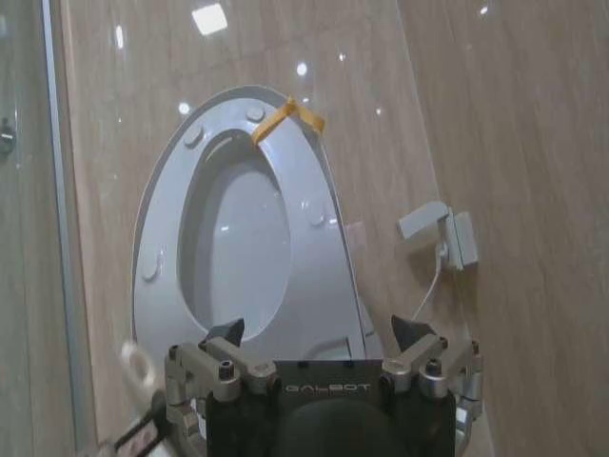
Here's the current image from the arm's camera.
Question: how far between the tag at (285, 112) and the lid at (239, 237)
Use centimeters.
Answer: 20.0 cm

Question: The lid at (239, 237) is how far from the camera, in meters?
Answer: 0.600 m

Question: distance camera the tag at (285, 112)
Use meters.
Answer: 0.578 m

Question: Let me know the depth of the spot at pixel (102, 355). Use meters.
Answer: 0.841 m

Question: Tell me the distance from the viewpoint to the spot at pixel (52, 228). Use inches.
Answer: 34.3 in

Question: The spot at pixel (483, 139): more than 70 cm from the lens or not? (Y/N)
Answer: N

